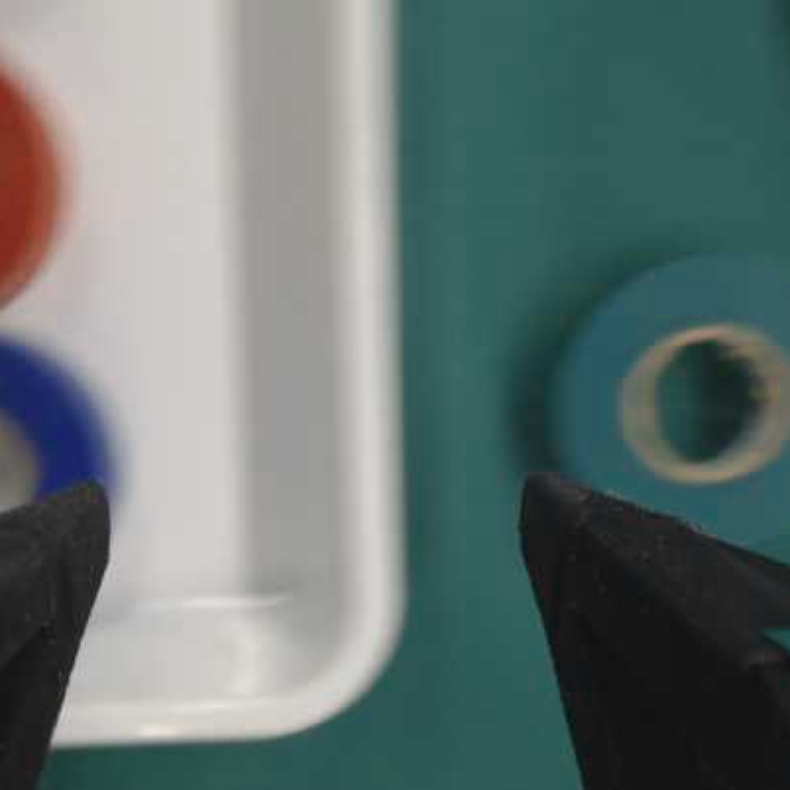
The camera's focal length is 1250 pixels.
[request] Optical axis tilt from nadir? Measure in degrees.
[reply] 2°.
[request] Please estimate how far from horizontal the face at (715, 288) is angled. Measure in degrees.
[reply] 3°.
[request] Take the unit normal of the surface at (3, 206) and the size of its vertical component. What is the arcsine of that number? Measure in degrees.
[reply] 88°.
